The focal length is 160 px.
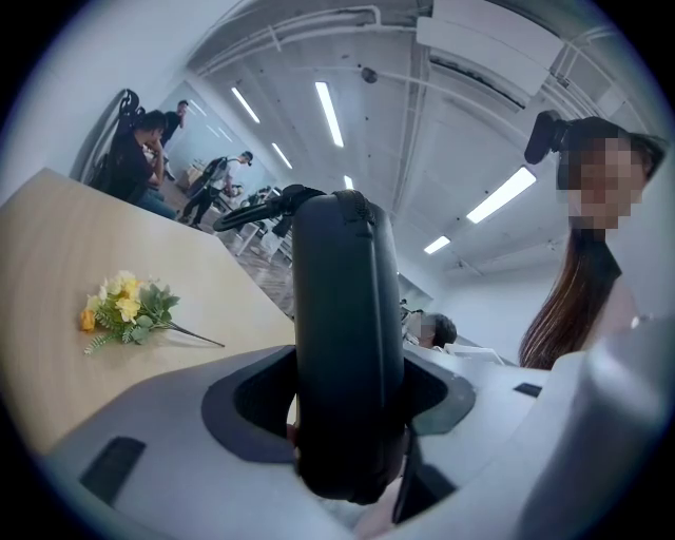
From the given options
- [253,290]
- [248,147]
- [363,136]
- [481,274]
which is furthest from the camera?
[248,147]

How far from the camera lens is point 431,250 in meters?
3.301

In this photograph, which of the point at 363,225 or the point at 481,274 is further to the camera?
the point at 481,274

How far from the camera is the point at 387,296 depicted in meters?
0.080

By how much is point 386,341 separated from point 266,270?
335.2cm

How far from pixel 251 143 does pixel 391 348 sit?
5891 millimetres

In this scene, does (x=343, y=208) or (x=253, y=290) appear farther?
(x=253, y=290)

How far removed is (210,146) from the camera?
9.192ft

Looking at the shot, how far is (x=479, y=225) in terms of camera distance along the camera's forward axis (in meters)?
2.289

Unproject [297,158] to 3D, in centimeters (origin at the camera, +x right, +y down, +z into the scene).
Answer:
(-136.4, -370.2, 476.2)

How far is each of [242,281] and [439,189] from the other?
125.48 inches

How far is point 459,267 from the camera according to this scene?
362.4 centimetres

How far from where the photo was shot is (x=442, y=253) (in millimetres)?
3855

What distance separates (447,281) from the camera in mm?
4349

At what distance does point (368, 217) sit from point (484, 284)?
4381 mm

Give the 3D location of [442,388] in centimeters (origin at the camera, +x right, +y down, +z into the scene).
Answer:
(4.8, 5.6, 5.5)

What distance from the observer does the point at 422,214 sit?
3287 millimetres
